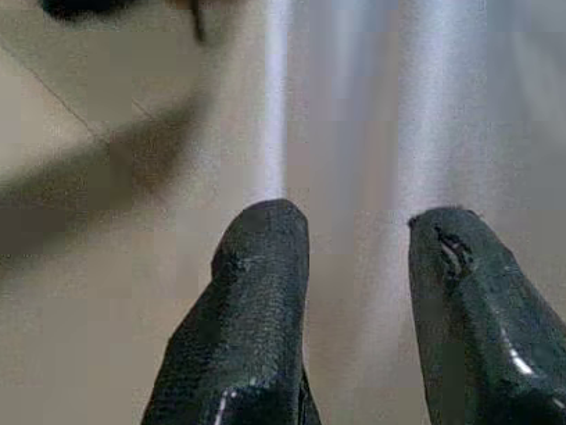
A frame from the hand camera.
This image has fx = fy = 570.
Operator: Is pixel (450,214) further back in the scene than pixel (516,356)?
Robot: yes
Operator: Length of the straight line joining pixel (450,214) and pixel (516,356) (inches)? Number only.
Robot: 1.1
Operator: Give me the range from the camera to pixel (443,222). In inches, please. Number only.
Robot: 3.2
Operator: Range to pixel (419,278) (inches)? Number only.
Robot: 3.4
Operator: For this image, determine the depth of pixel (237,353). In inches, please. Number only.
Robot: 2.5
Operator: Checking: how far is pixel (224,359) from my camera right now (inches)? Number only.
Robot: 2.5
Operator: Could you estimate how far pixel (430,342) is from the camera (inches)? Number only.
Robot: 3.1
